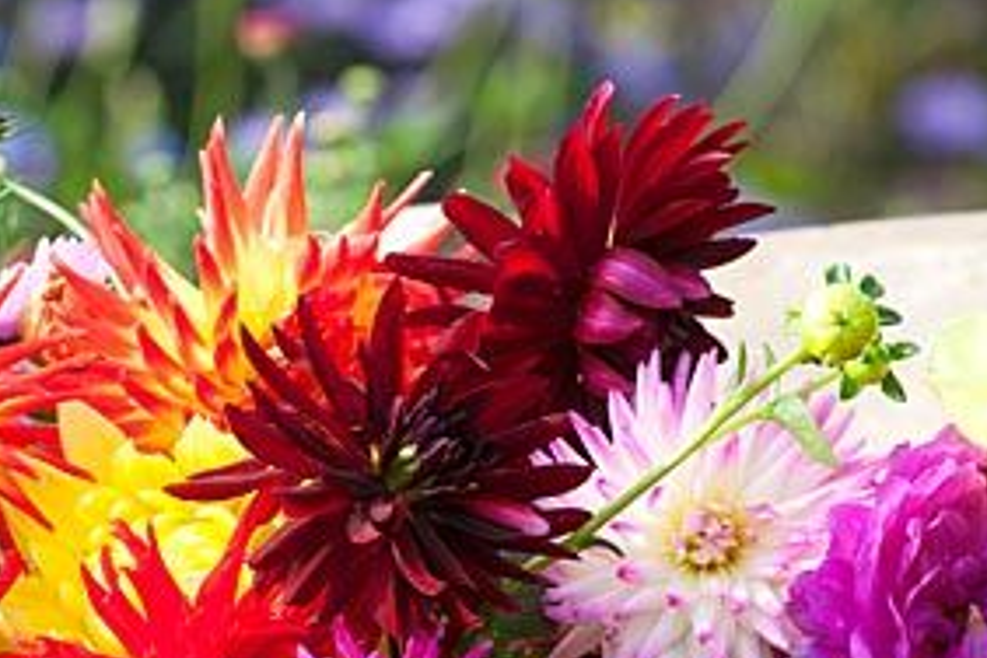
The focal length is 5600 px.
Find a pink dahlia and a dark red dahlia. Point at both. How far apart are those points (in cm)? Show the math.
Pink dahlia: at (694, 561), depth: about 173.4 cm
Dark red dahlia: at (390, 474), depth: about 170.3 cm
Difference in the image plane: about 9.9 cm
Depth difference = 173.4 - 170.3 = 3.1 cm
Total distance = sqrt(difference in the image plane^2 + depth difference^2) = sqrt(9.9^2 + 3.1^2) = 10.4 cm
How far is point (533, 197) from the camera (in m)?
1.734
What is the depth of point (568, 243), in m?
1.738
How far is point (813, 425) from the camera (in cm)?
173.6
